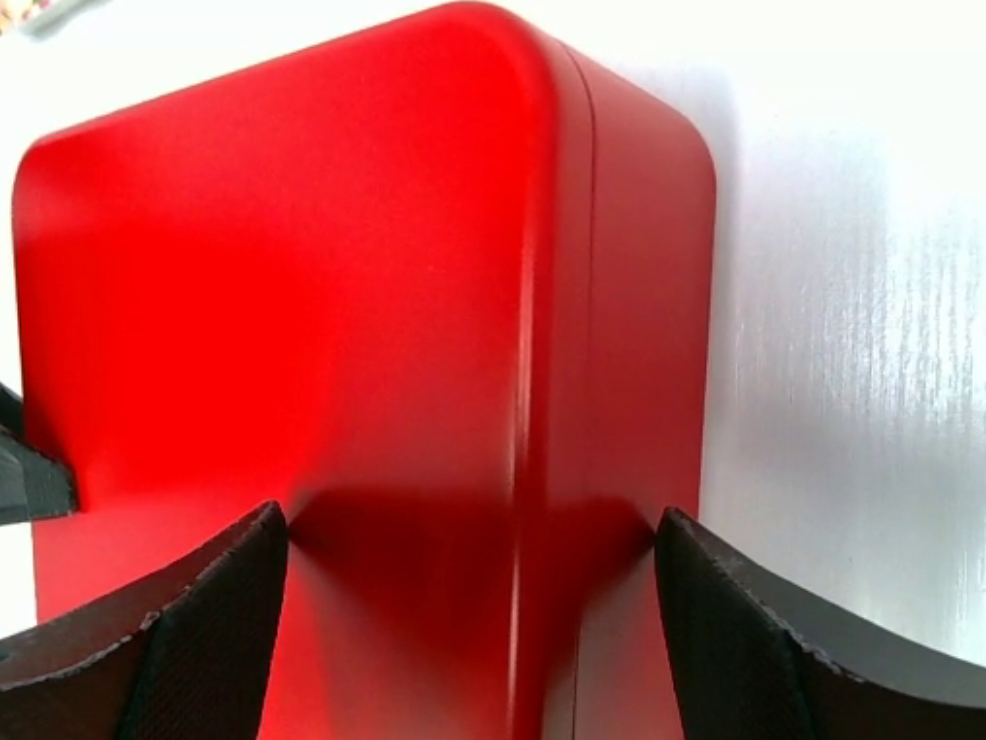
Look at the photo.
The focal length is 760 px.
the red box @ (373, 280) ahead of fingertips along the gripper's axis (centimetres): 2
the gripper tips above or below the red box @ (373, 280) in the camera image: below
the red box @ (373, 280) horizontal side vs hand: left
